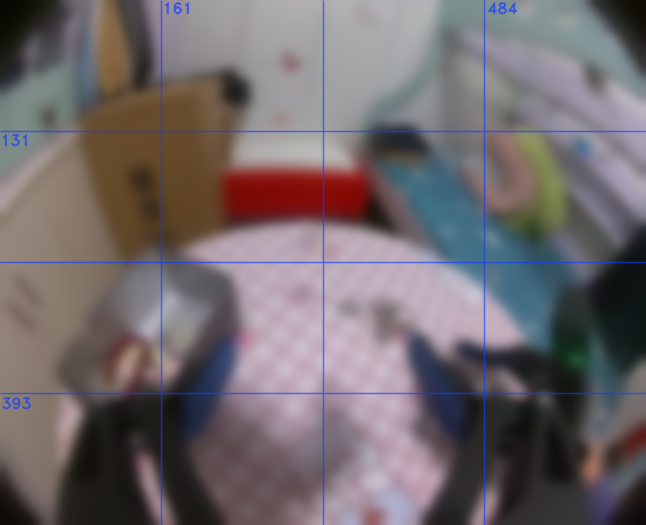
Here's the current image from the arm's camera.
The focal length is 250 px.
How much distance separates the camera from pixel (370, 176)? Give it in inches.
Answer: 51.0 inches
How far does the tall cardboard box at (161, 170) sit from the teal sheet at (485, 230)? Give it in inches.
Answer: 51.4 inches
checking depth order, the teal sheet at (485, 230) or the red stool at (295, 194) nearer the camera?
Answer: the teal sheet
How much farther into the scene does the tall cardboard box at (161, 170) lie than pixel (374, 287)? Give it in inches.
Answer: 12.8 inches
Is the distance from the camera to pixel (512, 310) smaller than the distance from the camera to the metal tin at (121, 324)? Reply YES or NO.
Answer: NO
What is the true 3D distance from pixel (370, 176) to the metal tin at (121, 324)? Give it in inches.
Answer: 52.8 inches
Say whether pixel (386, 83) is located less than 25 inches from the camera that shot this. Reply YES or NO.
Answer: NO
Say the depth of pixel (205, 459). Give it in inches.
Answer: 5.2 inches
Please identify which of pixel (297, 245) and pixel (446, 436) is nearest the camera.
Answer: pixel (446, 436)
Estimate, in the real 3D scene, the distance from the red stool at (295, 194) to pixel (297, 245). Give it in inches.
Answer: 38.5 inches
